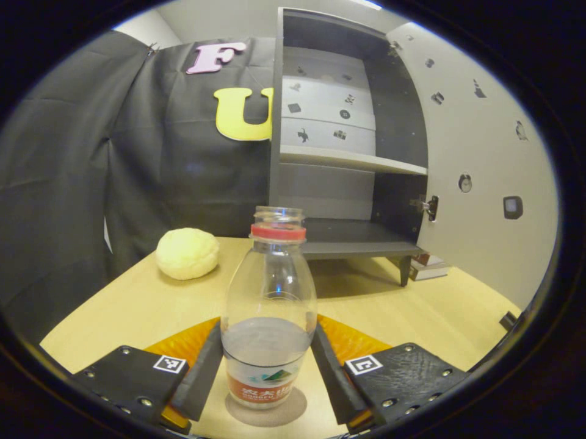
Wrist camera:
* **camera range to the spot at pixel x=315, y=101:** 56 cm
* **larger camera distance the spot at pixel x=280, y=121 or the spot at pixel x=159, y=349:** The spot at pixel x=280, y=121
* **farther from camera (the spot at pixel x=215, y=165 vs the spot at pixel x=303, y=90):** The spot at pixel x=215, y=165
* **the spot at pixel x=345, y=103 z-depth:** 57 cm
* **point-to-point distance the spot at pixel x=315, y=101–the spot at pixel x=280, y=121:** 40 cm
